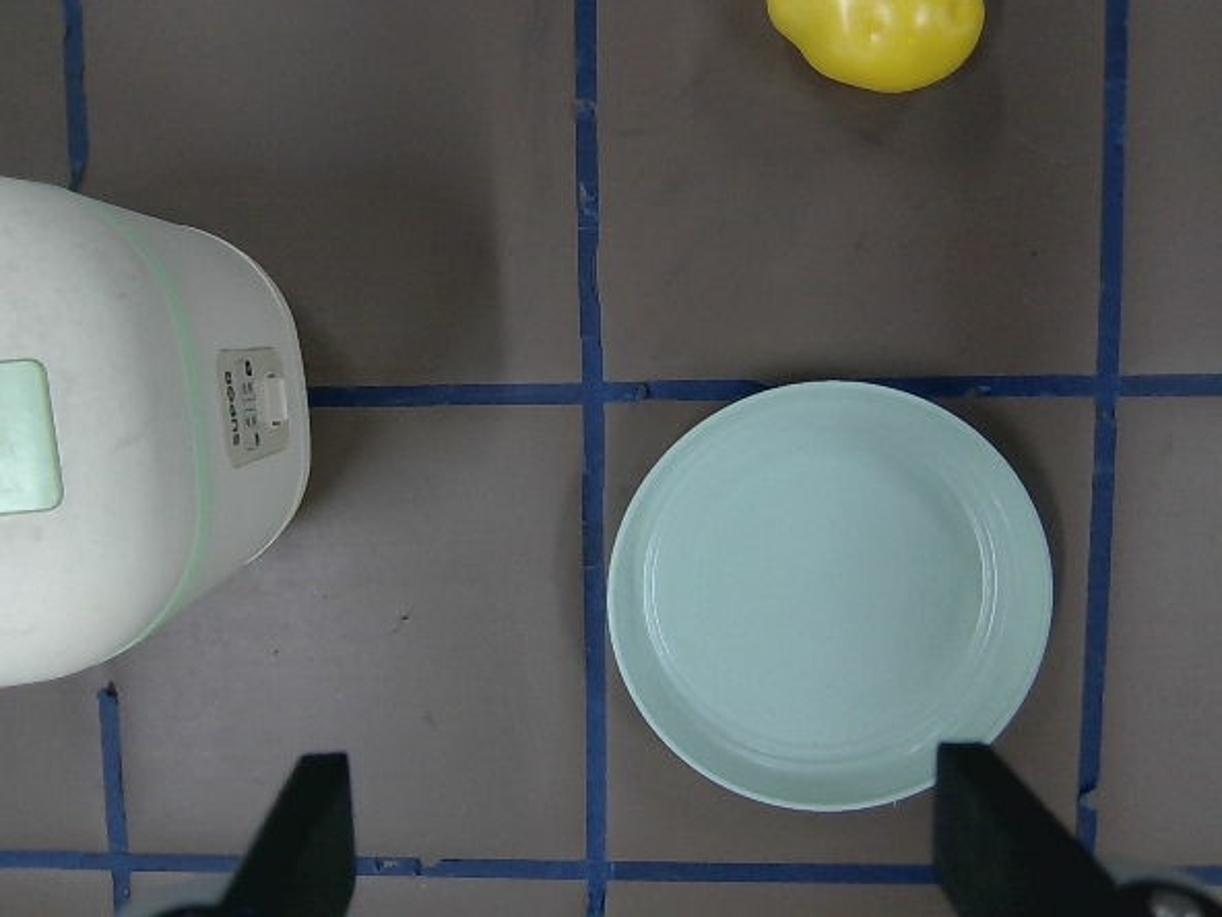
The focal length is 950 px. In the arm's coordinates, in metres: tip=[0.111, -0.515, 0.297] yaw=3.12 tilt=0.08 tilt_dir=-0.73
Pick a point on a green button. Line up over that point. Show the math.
Green button: at (9, 405)
Spot straight below the gripper: (634, 523)
Offset right in the image ≈ -0.184 m
Offset up in the image ≈ 0.060 m
Image right, in the arm's axes = (cos(yaw), sin(yaw)) = (cos(3.12), sin(3.12)) = (-1.000, 0.022)
Image up, in the arm's axes = (-sin(yaw), cos(yaw)) = (-0.022, -1.000)
Move = offset right × image right + offset up × image up = -0.184 × (-1.000, 0.022) + 0.060 × (-0.022, -1.000) = (0.183, -0.064) m
New position = tip + move = (0.111, -0.515) + (0.183, -0.064) = (0.294, -0.579) m
Length of the move = √(0.183² + (-0.064)²) = 0.194 m
Lined up before moving (within 0.02 m)? 0.194 ≥ 0.02, so no
